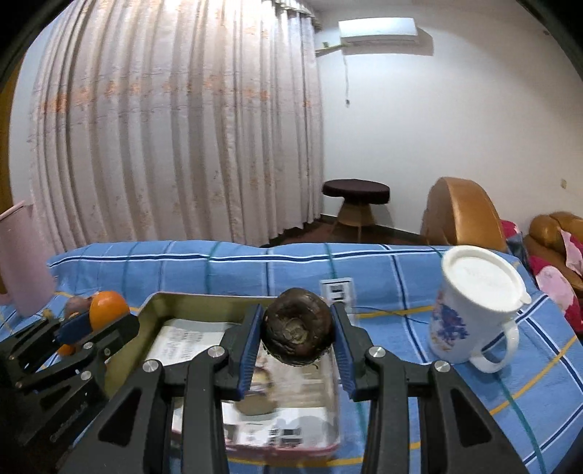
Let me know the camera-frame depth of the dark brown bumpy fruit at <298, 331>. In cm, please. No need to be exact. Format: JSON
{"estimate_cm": 10}
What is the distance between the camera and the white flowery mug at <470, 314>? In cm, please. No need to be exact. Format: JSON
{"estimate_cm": 14}
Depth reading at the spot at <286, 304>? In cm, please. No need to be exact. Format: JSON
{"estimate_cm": 11}
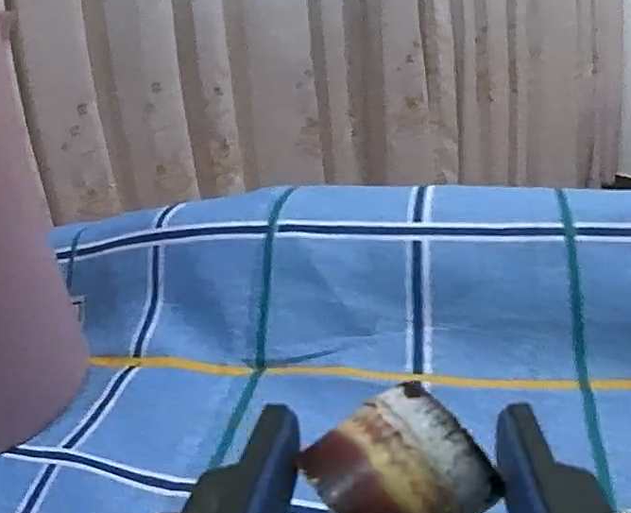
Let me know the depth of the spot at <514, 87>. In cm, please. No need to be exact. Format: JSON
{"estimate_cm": 164}
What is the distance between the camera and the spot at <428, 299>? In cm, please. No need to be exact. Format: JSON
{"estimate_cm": 28}
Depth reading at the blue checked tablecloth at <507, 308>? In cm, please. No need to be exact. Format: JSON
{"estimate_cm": 26}
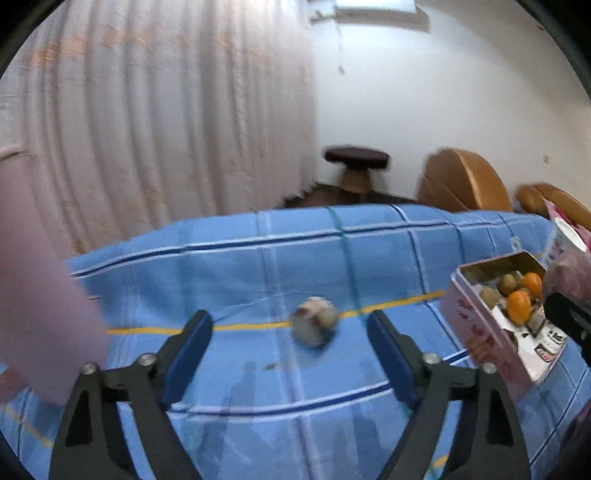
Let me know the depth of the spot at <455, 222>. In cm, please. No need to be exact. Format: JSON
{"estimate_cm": 22}
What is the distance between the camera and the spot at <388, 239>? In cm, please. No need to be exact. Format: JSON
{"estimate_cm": 21}
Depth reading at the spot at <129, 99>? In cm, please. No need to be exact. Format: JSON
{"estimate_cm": 53}
